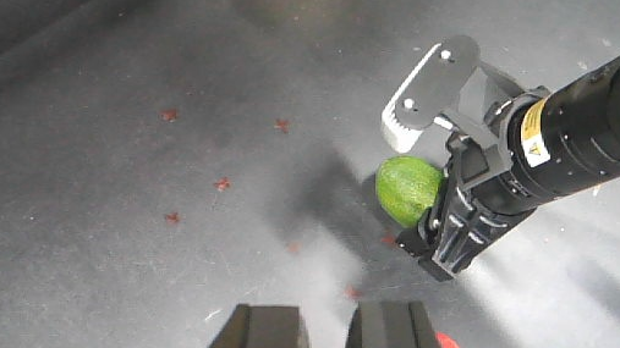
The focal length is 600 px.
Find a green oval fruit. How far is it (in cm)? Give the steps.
Pixel: (409, 181)
Edges: (385, 210), (425, 161)
Size in pixels = √((425 - 385)² + (210 - 161)²) = 63 px
Actual size ≈ 5.0 cm
Distance = focal length × actual size / size in pixels = 600 × 5.0 / 63 = 47.6 cm
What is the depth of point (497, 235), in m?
0.394
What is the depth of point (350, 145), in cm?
52.2
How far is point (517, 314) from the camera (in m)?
0.488
